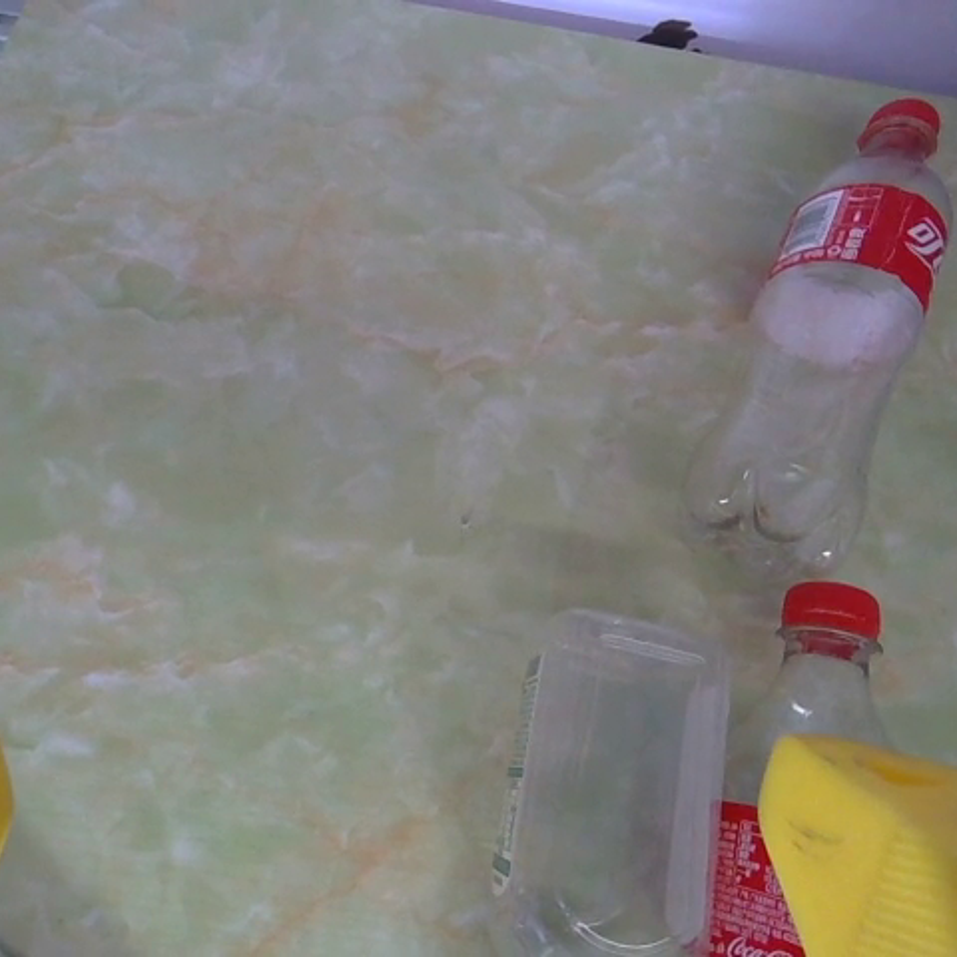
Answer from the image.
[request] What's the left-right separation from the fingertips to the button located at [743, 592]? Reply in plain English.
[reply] I can't see the button here.
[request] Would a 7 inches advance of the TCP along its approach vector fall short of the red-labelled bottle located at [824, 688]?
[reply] No.
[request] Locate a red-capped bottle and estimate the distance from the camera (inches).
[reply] [824, 339], 11.9 inches
